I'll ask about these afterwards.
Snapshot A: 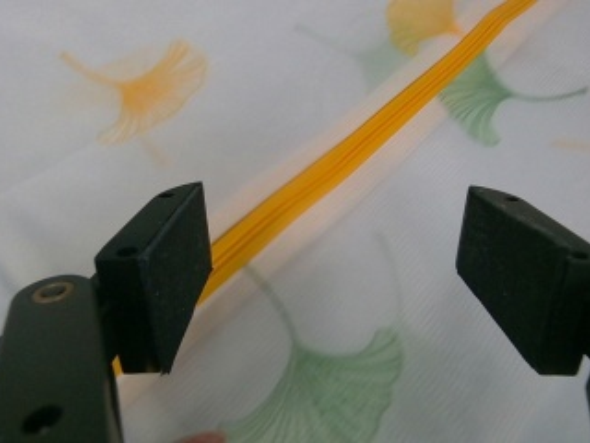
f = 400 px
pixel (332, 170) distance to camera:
0.147 m
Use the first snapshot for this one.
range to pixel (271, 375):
0.116 m
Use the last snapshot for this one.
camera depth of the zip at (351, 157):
0.150 m
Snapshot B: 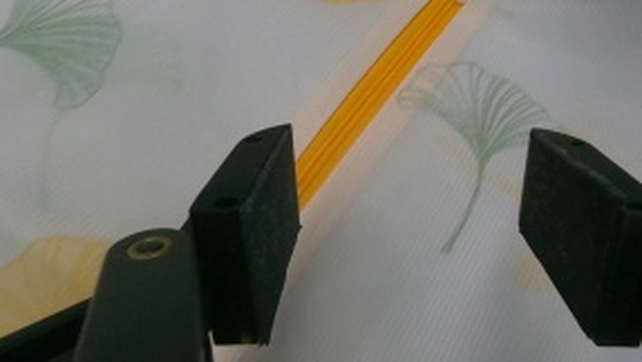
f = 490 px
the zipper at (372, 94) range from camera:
0.149 m
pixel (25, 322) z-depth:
0.121 m
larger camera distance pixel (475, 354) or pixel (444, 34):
pixel (444, 34)
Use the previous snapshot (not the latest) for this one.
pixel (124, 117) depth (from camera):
0.154 m
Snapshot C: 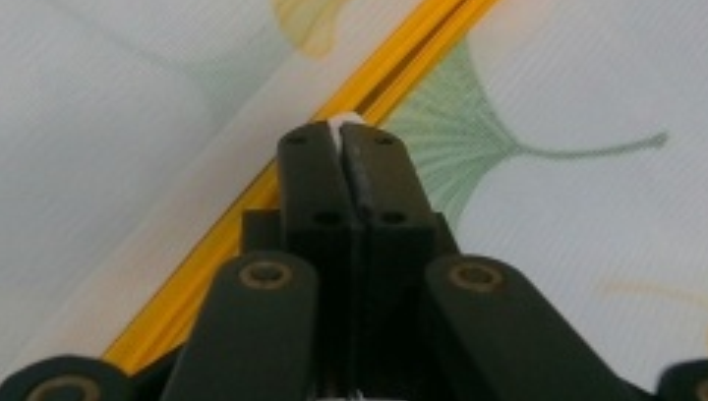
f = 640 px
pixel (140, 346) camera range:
0.101 m
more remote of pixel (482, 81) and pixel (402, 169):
pixel (482, 81)
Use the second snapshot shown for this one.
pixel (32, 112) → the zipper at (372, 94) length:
0.095 m
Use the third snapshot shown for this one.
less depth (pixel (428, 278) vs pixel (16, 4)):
pixel (428, 278)
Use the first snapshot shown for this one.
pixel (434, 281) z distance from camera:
0.129 m
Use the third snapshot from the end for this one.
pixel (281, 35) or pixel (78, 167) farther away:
pixel (281, 35)
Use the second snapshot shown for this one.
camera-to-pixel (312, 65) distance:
0.150 m
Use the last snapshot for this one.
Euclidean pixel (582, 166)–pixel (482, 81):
0.028 m
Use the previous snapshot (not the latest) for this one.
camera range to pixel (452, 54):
0.157 m
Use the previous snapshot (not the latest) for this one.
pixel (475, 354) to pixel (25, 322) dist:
0.110 m
